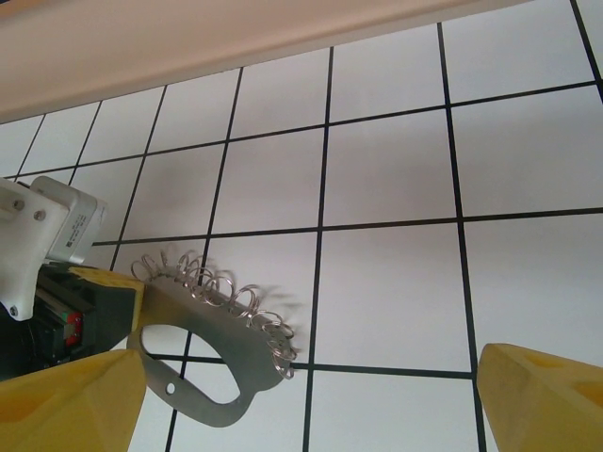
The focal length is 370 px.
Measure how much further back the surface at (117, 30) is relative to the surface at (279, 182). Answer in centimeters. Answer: about 10.2 cm
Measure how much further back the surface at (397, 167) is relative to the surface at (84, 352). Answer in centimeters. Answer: about 6.7 cm
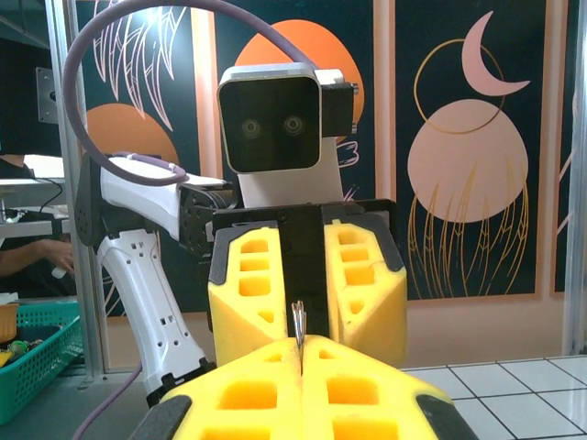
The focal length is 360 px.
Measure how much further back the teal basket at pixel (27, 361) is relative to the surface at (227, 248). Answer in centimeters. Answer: about 44.7 cm
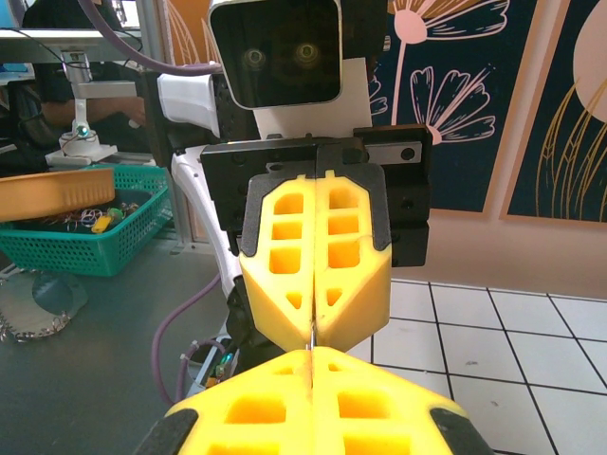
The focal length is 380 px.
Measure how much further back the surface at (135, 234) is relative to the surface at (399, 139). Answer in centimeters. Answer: about 53.3 cm
